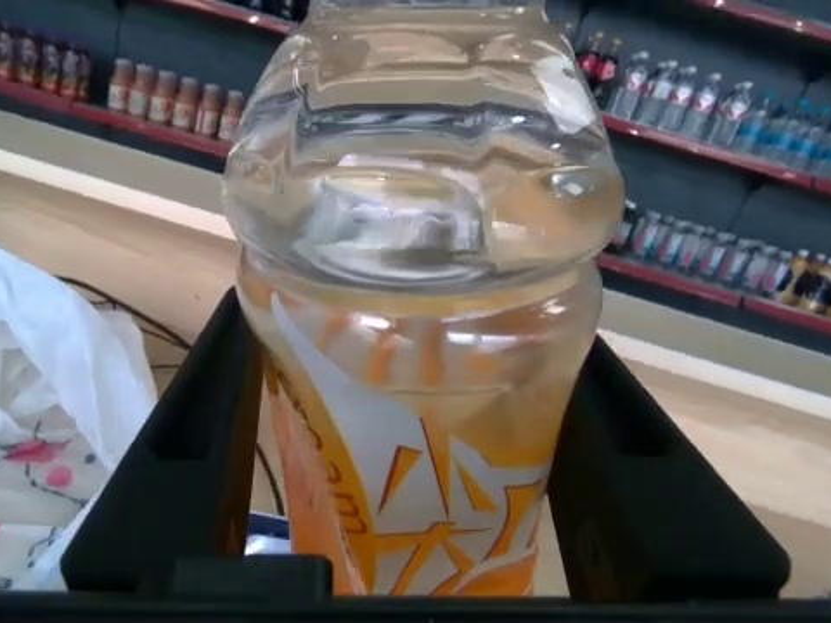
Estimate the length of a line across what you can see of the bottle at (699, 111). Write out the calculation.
Physical size ≈ 19.1 cm
Edge pixels: (689, 137), (715, 73)
Size in pixels = √((715 - 689)² + (137 - 73)²) = 69 px
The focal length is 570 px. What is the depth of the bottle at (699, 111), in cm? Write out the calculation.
Distance = focal length · physical size / size in pixels = 570 · 19.1 / 69 = 157.8 cm
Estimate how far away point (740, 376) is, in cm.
46.3
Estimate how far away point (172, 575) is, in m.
0.06
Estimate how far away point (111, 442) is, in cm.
37.9
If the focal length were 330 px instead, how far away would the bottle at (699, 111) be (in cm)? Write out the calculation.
Distance = focal length · physical size / size in pixels = 330 · 19.1 / 69 = 91.3 cm
